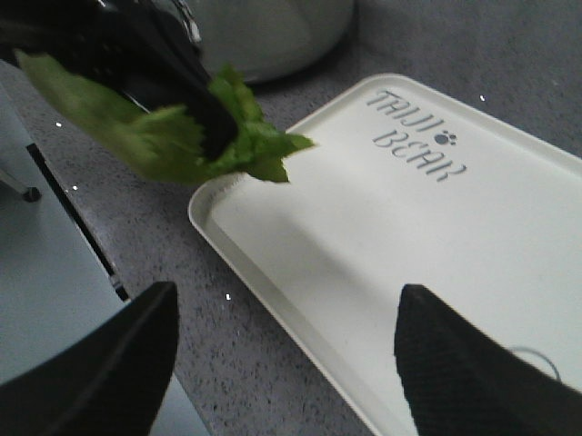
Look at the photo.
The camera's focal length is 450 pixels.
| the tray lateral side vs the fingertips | Right. |
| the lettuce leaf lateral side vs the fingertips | Left. |
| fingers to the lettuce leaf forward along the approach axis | 10 centimeters. |
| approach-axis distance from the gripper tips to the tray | 26 centimeters. |
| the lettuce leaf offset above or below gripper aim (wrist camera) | Up by 2 centimeters. |
